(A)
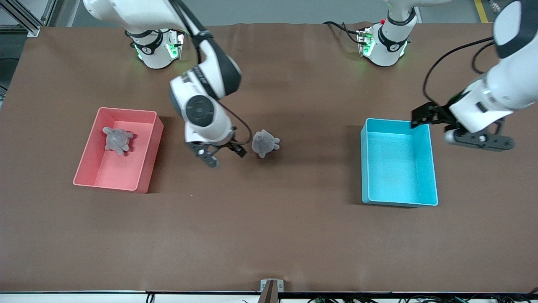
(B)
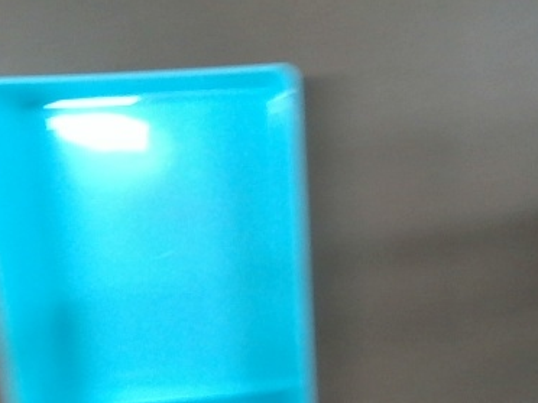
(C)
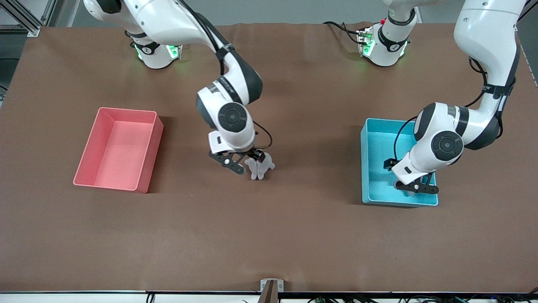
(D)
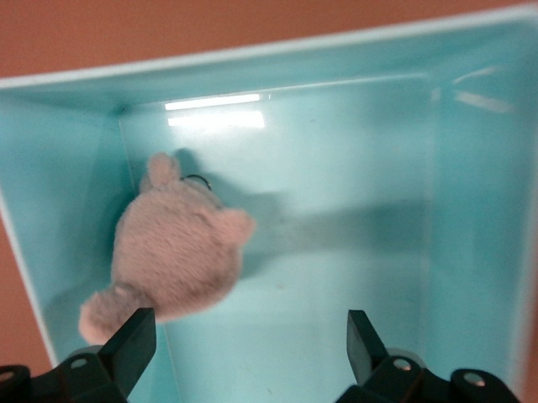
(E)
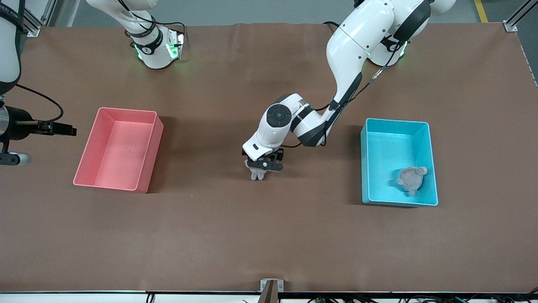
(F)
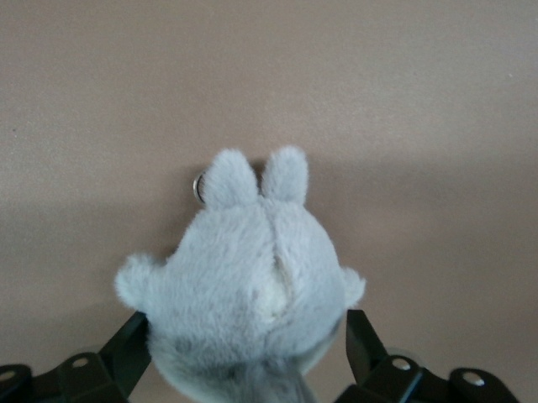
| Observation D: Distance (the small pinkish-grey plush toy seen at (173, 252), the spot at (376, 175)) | 14.5 centimetres |
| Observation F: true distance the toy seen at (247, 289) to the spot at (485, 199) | 17.0 centimetres |
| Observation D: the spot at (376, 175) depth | 22.9 centimetres |
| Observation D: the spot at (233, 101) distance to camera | 22.8 centimetres |
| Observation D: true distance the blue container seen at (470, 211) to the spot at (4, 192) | 24.2 centimetres |
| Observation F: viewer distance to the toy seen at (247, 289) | 12.3 centimetres |
